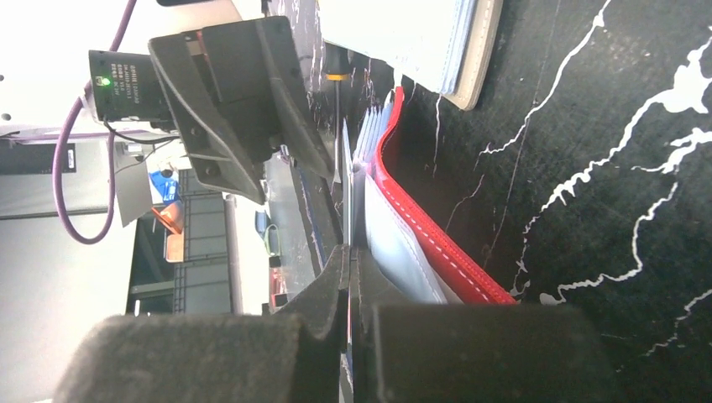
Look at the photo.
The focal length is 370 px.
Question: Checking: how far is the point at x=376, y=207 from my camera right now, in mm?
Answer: 123 millimetres

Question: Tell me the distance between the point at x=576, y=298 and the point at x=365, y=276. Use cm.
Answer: 6.2 centimetres

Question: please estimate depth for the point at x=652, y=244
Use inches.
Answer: 3.3 inches

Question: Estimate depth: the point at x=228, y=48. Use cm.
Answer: 24.8 centimetres

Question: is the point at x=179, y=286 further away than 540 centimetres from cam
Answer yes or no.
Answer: No

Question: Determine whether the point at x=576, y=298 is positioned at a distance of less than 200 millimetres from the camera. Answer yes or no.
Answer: Yes

